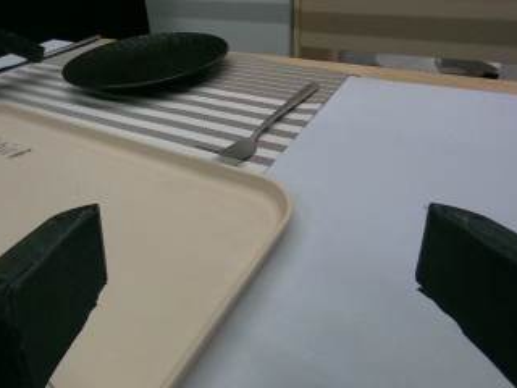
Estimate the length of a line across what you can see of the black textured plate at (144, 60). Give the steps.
True size ≈ 20.1 cm
Opposite edges: (63, 77), (227, 44)
Size in pixels = sqrt((227 - 63)^2 + (77 - 44)^2) = 167 px
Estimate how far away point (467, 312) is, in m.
0.078
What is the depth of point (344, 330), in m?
0.159
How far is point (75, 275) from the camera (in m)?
0.077
